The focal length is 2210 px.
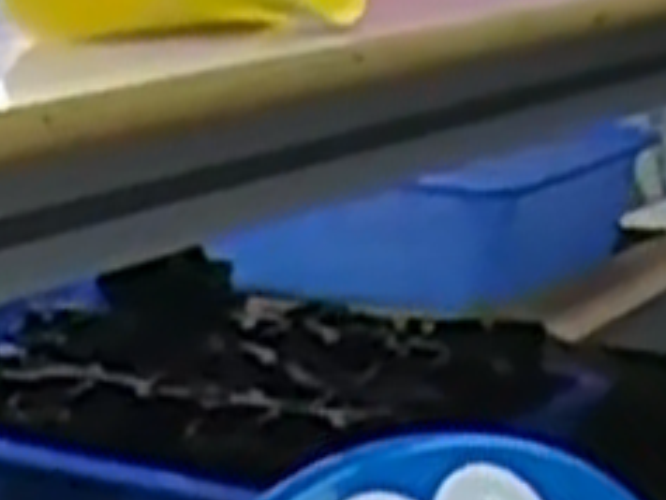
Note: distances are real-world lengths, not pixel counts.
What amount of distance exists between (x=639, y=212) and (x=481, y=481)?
108.7 centimetres

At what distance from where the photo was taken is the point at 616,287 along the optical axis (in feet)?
5.972

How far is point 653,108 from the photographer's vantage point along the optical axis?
1669 mm

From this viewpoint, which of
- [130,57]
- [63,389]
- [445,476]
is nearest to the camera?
[445,476]

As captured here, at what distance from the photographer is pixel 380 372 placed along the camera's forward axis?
1246 mm

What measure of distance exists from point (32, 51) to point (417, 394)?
42.1cm

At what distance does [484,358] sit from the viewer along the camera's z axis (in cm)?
124.4

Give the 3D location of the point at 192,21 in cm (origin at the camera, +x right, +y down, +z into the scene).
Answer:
(-5.1, -8.3, 80.6)

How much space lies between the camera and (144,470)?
1.144 m

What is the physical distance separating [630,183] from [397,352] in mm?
498

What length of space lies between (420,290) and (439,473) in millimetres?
926

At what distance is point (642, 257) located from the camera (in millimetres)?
1819

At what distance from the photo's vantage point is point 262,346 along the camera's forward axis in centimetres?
129.6

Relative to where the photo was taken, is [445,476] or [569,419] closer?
[445,476]

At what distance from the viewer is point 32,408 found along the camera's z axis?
1.200 m

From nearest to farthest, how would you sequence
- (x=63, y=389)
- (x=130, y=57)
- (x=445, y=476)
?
(x=445, y=476), (x=130, y=57), (x=63, y=389)

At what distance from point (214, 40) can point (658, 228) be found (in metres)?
1.017

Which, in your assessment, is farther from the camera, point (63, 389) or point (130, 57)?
point (63, 389)

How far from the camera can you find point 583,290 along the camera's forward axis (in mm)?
1823

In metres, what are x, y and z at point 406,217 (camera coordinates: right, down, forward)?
(0.053, -0.023, 1.597)

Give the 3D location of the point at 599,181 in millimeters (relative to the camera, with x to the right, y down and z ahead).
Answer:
(207, -53, 1706)

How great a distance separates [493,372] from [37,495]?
255 mm
